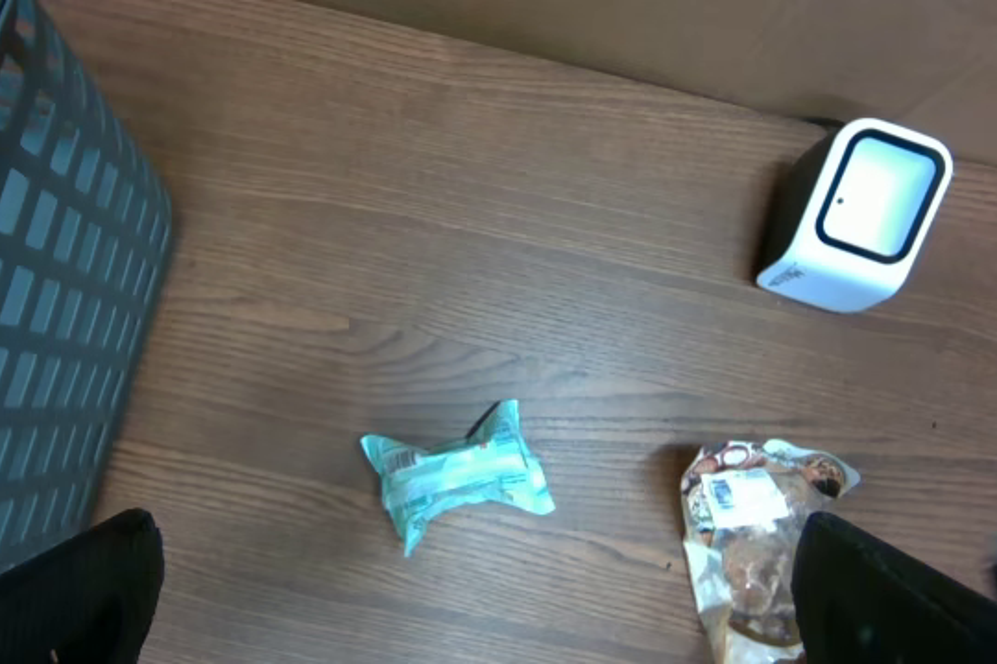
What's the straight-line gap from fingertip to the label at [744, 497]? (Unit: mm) 388 millimetres
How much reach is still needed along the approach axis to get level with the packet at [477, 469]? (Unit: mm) 254 millimetres
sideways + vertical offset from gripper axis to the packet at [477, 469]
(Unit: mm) right by 4 millimetres; down by 188 millimetres
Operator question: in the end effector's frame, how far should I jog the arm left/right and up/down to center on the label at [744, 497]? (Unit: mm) right by 193 millimetres; down by 216 millimetres
